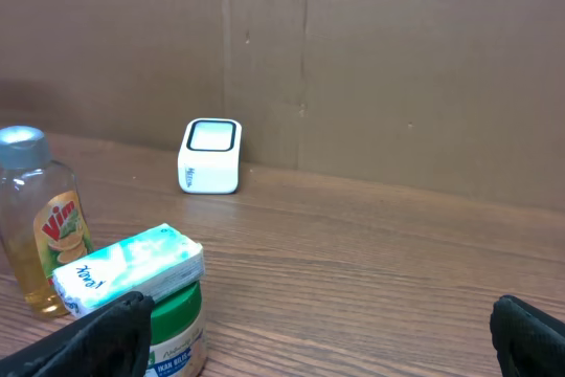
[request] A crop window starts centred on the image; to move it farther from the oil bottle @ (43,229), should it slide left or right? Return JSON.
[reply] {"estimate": "right"}
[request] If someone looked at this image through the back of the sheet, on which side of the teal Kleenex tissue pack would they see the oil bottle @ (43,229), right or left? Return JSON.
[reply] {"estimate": "right"}
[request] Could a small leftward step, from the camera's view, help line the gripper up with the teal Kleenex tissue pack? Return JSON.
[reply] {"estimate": "yes"}
